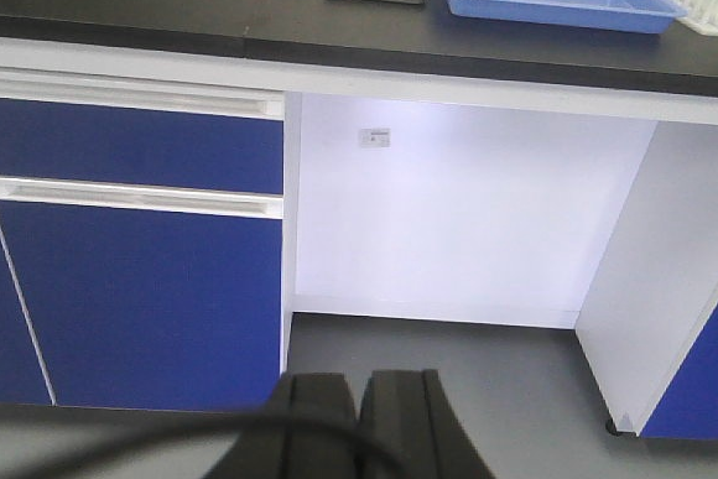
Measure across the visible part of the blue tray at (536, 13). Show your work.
True size ≈ 31.3 cm
Edge pixels: (454, 13), (685, 13)
Size in pixels = 685 - 454 = 231 px
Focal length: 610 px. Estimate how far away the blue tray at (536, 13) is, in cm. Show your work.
Distance from the camera = focal length * true size / size in pixels = 610 * 31.3 / 231 = 82.7 cm
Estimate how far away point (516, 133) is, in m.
1.180
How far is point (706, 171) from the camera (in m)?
1.012
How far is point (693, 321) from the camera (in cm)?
102.3
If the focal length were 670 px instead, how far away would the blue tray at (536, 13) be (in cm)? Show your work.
Distance from the camera = focal length * true size / size in pixels = 670 * 31.3 / 231 = 90.8 cm
